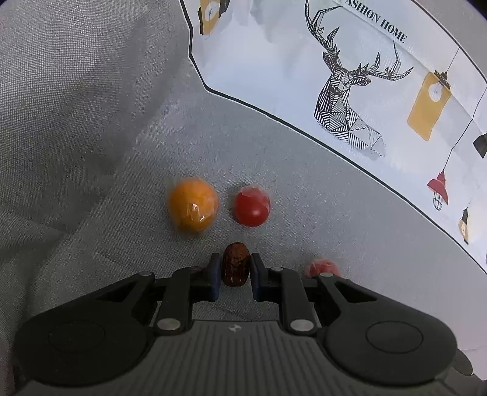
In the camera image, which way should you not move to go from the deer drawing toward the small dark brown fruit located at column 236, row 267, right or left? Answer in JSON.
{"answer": "right"}
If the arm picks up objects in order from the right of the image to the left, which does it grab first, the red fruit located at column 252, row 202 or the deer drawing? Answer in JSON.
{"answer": "the deer drawing"}
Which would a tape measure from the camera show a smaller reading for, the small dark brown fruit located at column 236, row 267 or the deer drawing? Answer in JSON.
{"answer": "the small dark brown fruit"}
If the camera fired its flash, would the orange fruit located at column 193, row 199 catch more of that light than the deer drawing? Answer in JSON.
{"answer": "yes"}
